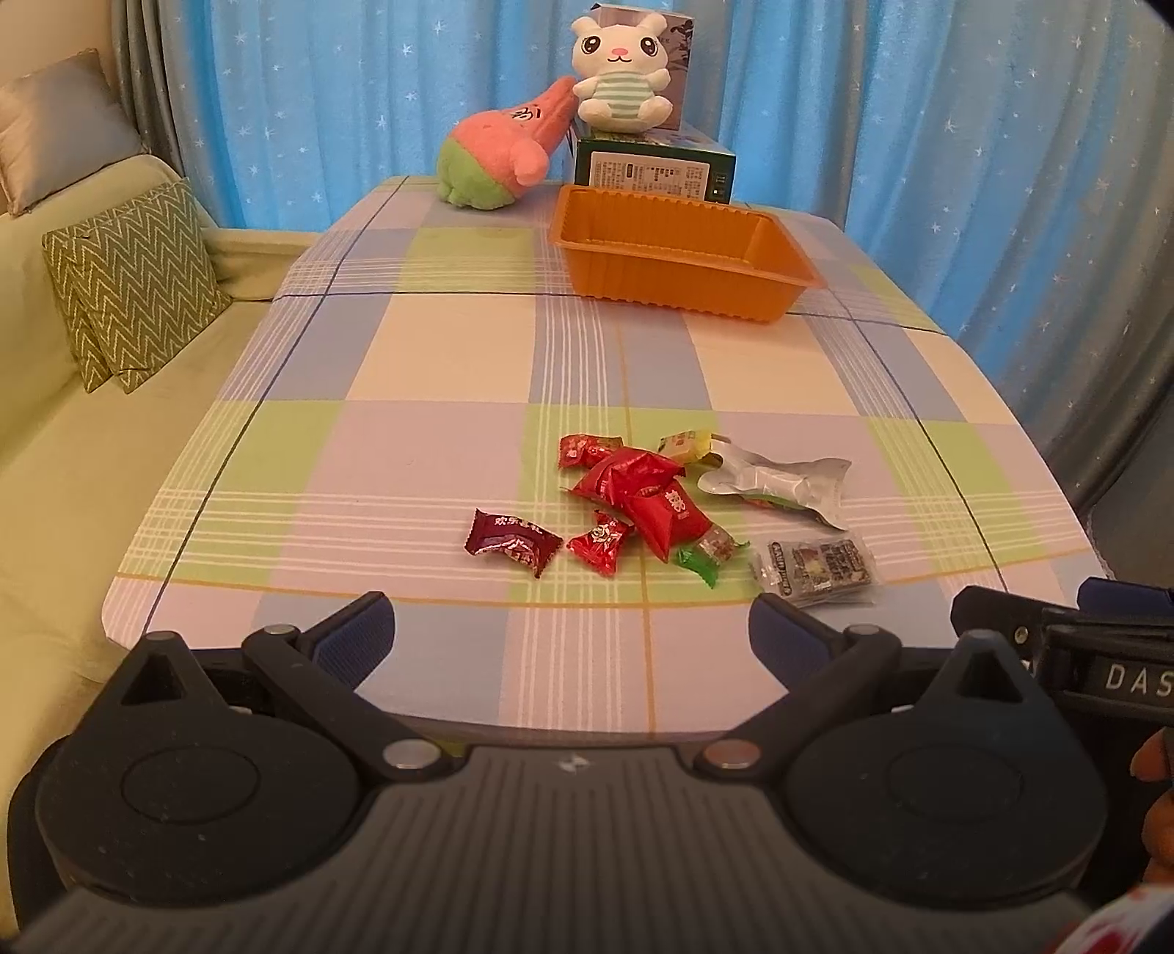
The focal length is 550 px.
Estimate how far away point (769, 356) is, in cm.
49.1
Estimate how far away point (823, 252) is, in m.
0.703
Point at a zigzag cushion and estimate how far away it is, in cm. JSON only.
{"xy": [148, 293], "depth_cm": 86.0}
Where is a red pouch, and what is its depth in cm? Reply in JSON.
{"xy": [666, 518], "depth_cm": 30.6}
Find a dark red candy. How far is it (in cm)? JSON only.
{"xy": [523, 541], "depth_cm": 30.5}
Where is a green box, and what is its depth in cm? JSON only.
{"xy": [682, 164], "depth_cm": 59.6}
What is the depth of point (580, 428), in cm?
39.9
